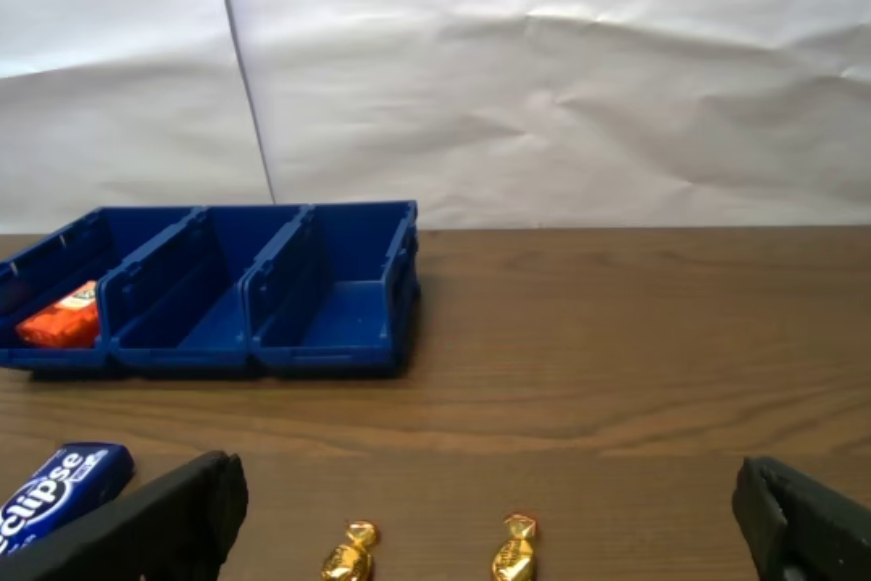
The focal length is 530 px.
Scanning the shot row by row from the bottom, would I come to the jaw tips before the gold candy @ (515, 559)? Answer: No.
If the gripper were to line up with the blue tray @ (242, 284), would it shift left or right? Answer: Left, no doubt.
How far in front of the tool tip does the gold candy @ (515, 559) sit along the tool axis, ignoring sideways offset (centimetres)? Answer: Looks like 9.4 centimetres.
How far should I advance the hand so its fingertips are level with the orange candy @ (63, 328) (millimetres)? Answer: The orange candy @ (63, 328) is 248 millimetres ahead.
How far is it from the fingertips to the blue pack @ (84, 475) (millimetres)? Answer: The blue pack @ (84, 475) is 297 millimetres away.
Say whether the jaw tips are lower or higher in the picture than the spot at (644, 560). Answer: The jaw tips are higher in the picture.
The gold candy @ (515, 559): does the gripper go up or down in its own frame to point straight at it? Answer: To aim directly at the gold candy @ (515, 559), the end effector must shift, in its own frame, down.
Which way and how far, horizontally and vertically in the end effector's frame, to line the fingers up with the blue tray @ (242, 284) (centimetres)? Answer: To center the blue tray @ (242, 284) on the tool axis, the gripper moves 17.7 centimetres to the left and 9.0 centimetres down.
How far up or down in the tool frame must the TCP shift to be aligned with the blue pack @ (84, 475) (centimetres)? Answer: In the tool frame, the vertical correction needed to align with the blue pack @ (84, 475) is 14.6 centimetres down.
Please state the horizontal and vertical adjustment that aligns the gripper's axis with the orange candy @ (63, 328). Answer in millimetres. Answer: Shift 322 millimetres to the left and 130 millimetres down.
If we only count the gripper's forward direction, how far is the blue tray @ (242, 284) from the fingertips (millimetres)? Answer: The blue tray @ (242, 284) is 243 millimetres ahead.
